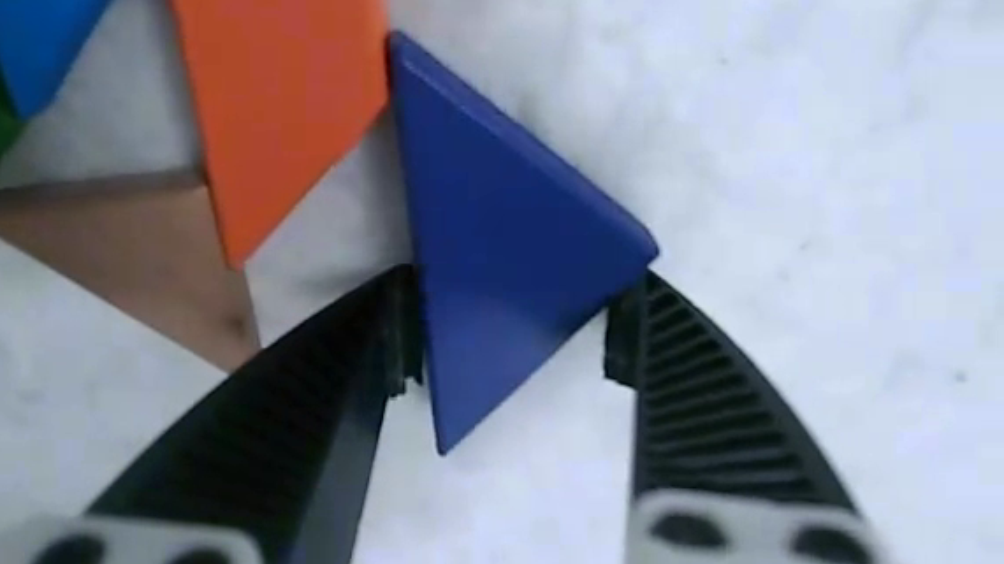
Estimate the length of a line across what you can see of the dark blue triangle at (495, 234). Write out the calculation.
Real span ≈ 3.0 cm
Edges: (413, 245), (631, 217)
Apparent span = √((631 − 413)² + (245 − 217)²) = 220 px
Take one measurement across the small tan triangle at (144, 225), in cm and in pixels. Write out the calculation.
Real span ≈ 2.1 cm
Edges: (102, 296), (175, 174)
Apparent span = √((175 − 102)² + (296 − 174)²) = 142 px
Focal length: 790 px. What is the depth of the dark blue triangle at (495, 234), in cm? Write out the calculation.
Distance from the camera = focal length × real span ÷ apparent span = 790 × 3.0 ÷ 220 = 10.8 cm
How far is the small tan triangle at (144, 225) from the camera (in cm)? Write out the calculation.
Distance from the camera = focal length × real span ÷ apparent span = 790 × 2.1 ÷ 142 = 11.7 cm
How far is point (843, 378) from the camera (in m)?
0.125
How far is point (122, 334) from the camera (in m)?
0.125
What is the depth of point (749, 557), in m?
0.071
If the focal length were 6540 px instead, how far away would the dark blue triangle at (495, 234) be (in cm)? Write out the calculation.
Distance from the camera = focal length × real span ÷ apparent span = 6540 × 3.0 ÷ 220 = 89.2 cm
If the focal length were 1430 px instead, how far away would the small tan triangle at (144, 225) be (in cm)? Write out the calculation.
Distance from the camera = focal length × real span ÷ apparent span = 1430 × 2.1 ÷ 142 = 21.1 cm
